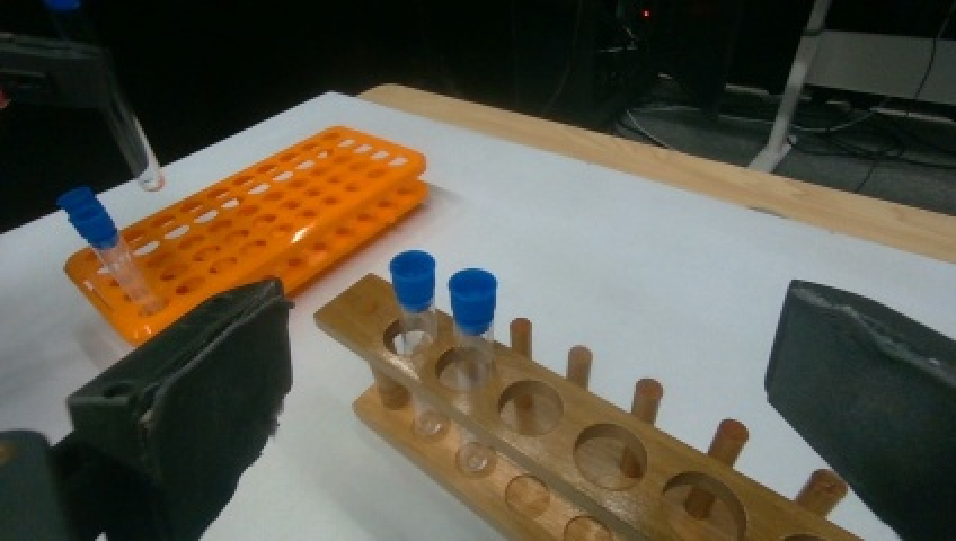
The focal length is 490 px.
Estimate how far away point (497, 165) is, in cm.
47.4
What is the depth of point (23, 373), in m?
0.325
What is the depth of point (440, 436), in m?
0.244
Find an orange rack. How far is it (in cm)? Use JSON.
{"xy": [271, 213], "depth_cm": 35.7}
